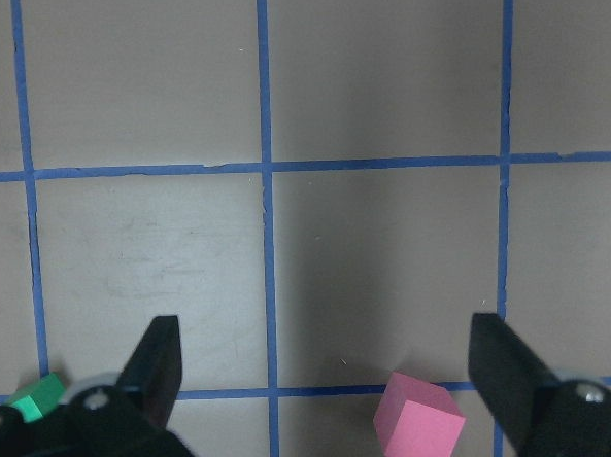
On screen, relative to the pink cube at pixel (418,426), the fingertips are higher.
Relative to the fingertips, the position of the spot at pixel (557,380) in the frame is lower.
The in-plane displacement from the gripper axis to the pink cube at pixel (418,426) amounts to 4.0 in right and 8.6 in down.
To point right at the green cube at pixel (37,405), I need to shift 10.0 in left and 8.0 in down.
